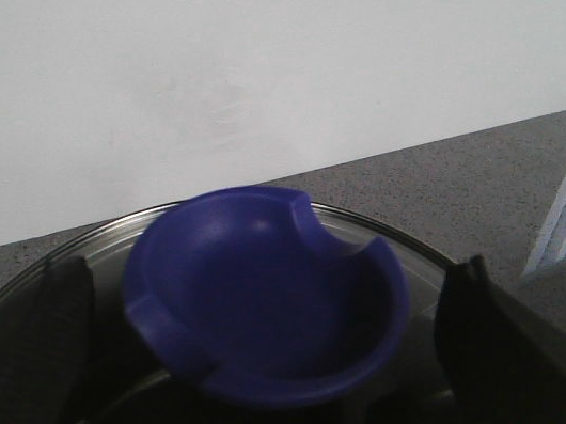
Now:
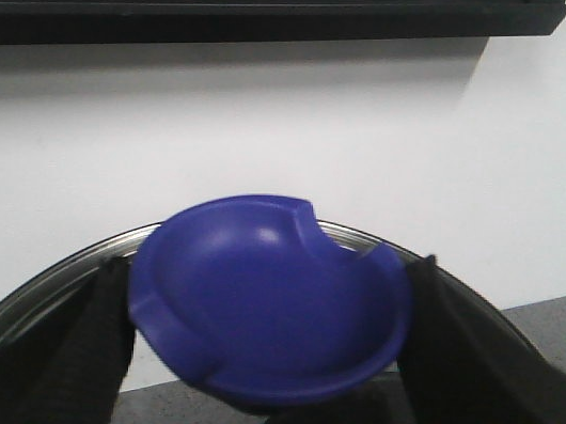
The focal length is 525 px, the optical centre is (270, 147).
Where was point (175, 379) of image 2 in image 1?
[5, 241]
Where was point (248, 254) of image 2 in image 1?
moved
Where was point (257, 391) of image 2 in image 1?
on the gripper
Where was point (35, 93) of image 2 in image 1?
out of view
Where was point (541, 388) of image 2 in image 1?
on the gripper
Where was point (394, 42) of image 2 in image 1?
out of view
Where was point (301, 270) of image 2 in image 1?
moved
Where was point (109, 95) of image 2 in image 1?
out of view
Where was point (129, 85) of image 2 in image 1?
out of view
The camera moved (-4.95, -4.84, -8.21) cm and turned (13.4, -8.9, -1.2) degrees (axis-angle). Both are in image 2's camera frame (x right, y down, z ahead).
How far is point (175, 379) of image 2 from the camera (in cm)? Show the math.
Same point in image 1: (5, 241)
Lens distortion: small
Without the rotation = (5, 241) rotated by (-13.4, 8.9, 1.2) degrees = (83, 360)
Disparity in x = 83 - 175 = -92 px
Pixels from centre = 83 - 270 = -187 px
Depth = (focal length * move right - pixels from centre * move ahead) / disparity = (525 * (-4.95) - (-187) * (-8.21)) / (-92) = (-2598.75 - 1535.27) / (-92) = -4134.02 / (-92) = 44.9 cm
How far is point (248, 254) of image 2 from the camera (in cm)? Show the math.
Same point in image 1: it moved, so can't triangulate
Depth ~ 12.7 cm
